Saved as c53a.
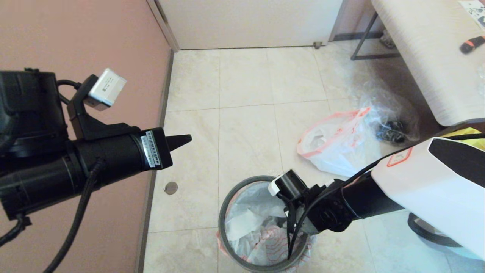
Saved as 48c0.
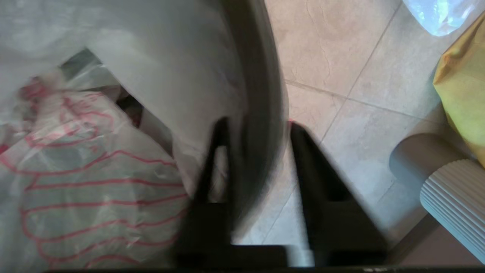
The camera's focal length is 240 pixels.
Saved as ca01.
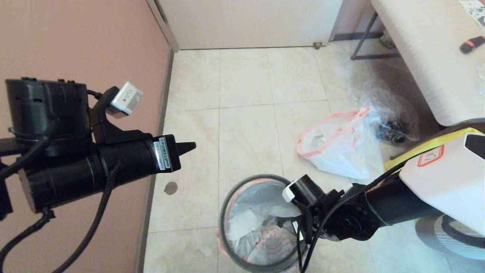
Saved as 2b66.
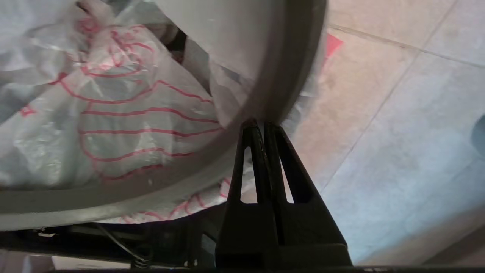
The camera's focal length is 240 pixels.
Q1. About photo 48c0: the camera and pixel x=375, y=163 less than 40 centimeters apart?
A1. no

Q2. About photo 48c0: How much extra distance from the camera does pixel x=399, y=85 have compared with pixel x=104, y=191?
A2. 29.2 centimeters

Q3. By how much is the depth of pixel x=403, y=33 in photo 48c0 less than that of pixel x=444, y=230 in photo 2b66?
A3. 31.5 centimeters

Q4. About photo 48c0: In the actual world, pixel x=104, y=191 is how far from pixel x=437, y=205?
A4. 57.8 centimeters

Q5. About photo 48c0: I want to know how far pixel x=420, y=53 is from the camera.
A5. 44.3 centimeters

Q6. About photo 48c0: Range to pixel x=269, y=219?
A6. 61.3 centimeters

